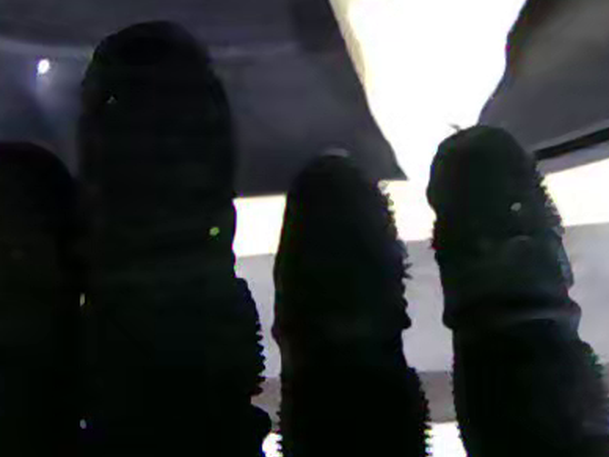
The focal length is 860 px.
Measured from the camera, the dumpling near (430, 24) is 5.9 inches away.
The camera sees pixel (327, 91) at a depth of 8.0 inches.
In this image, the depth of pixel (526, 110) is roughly 7.1 inches.
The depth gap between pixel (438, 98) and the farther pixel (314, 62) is 1.2 inches.
